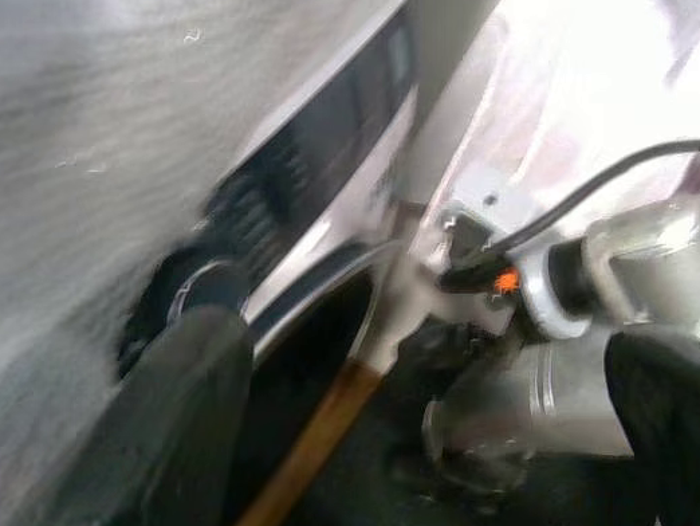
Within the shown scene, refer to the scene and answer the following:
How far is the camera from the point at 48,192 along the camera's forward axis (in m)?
0.140

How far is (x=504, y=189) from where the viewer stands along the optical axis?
309 millimetres

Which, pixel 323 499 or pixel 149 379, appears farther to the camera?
pixel 323 499

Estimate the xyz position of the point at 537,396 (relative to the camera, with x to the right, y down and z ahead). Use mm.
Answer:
(120, 85, 344)

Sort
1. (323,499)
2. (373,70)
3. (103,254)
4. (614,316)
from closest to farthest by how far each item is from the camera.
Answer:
1. (103,254)
2. (614,316)
3. (373,70)
4. (323,499)

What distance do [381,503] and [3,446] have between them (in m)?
0.778

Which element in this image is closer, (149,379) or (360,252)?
(149,379)

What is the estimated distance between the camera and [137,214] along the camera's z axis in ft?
0.599

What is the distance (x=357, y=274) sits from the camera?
1.858 feet

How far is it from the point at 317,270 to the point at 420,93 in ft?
0.631

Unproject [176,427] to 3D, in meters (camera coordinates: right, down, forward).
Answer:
(-0.020, 0.019, 0.066)

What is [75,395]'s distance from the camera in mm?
208

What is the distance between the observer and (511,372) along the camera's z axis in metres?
0.356

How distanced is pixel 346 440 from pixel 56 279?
792mm

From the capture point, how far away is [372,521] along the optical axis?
0.859 meters

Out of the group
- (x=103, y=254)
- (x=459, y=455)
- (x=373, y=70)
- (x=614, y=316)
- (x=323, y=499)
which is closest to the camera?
(x=103, y=254)

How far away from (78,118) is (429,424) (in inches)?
18.58

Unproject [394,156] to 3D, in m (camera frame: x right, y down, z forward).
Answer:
(0.042, -0.100, 0.509)

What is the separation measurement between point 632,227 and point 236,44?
0.626 feet

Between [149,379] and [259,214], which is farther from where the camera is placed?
[259,214]

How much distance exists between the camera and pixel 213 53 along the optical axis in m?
0.174

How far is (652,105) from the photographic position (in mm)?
412

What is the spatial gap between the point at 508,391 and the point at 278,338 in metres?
0.182
